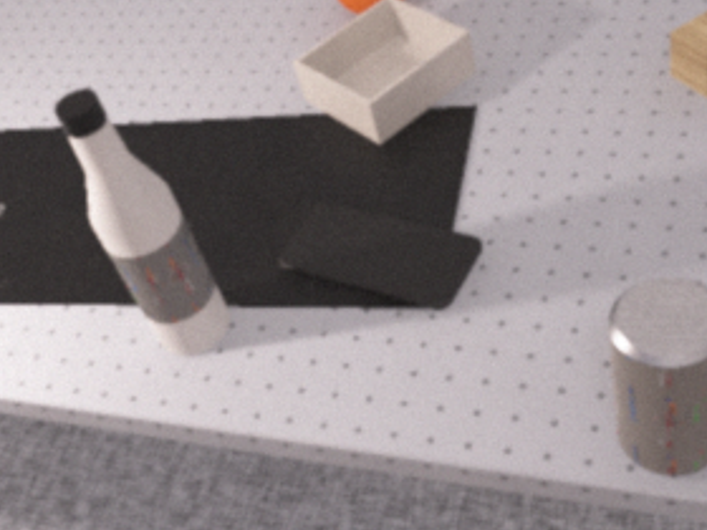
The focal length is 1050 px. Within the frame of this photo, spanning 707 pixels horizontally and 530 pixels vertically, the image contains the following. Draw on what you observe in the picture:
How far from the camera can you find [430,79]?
94.8cm

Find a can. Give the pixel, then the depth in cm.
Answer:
(670, 374), 58.3 cm

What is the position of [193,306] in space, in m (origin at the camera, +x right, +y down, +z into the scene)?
(-0.121, 0.031, 0.791)

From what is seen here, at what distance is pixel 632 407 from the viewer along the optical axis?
62.5 centimetres

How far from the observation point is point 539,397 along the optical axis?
72.6cm

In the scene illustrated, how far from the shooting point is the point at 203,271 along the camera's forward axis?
79.2 cm

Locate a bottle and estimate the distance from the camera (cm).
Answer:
[145, 233], 73.0 cm

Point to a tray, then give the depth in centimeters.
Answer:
[380, 61], 102.4 centimeters

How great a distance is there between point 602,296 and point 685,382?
0.191 metres

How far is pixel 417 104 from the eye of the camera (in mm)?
953

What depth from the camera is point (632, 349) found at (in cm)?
58.8

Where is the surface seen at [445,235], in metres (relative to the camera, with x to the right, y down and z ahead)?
(0.073, -0.023, 0.837)

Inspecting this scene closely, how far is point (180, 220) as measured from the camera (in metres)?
0.758

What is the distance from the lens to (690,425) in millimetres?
618
